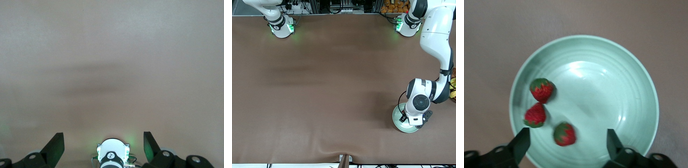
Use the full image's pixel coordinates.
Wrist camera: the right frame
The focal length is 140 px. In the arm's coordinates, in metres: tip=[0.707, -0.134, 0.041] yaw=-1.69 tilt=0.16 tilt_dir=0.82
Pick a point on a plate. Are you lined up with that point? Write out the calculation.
Plate: pixel (604, 91)
Going straight down, the gripper lands at: (571, 130)
Error right in the image ~ 0.046 m
Error up in the image ~ 0.053 m
Image right, in the arm's axes = (cos(yaw), sin(yaw)) = (cos(-1.69), sin(-1.69)) = (-0.119, -0.993)
Image up, in the arm's axes = (-sin(yaw), cos(yaw)) = (0.993, -0.119)
Move = error right * image right + error up * image up = 0.046 * (-0.119, -0.993) + 0.053 * (0.993, -0.119) = (0.047, -0.052) m
New position = tip + move = (0.707, -0.134) + (0.047, -0.052) = (0.754, -0.186) m
Length of the move = sqrt(0.047**2 + (-0.052)**2) = 0.070 m
Lined up (within 0.02 m)? 0.070 >= 0.02, so no
